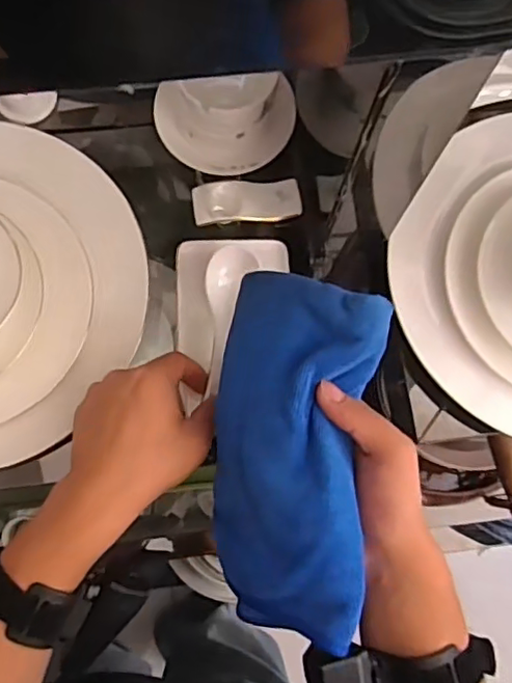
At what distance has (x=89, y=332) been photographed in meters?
0.45

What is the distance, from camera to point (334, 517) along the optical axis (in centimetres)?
32.6

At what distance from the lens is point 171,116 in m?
0.50

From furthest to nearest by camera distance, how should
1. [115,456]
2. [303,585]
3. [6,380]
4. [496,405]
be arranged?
[496,405]
[6,380]
[115,456]
[303,585]

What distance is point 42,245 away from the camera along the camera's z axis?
44.1 cm

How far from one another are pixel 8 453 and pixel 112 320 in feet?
0.39

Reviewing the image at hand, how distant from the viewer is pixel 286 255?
48.3 centimetres

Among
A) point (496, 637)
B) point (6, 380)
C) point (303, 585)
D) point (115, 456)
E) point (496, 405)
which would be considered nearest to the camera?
point (303, 585)

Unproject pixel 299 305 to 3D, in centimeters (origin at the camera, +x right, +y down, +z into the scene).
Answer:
(2.5, -2.1, 35.9)

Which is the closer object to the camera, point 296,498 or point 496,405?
point 296,498

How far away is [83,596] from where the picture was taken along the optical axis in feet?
1.22

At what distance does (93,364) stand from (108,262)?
79 mm

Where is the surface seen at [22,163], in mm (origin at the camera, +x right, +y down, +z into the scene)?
(-189, -144, 488)

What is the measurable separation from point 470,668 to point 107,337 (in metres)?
0.31

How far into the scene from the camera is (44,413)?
42.7 centimetres

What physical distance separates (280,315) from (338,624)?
0.562 feet

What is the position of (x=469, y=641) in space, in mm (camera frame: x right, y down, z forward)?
(124, 175, 363)

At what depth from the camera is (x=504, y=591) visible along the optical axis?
1.51 meters

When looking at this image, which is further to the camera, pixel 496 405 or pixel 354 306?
pixel 496 405

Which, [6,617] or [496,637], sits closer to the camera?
[6,617]

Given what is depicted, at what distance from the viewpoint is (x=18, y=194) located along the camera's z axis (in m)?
0.47

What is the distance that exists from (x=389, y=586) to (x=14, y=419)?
269mm

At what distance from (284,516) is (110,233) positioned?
0.25m
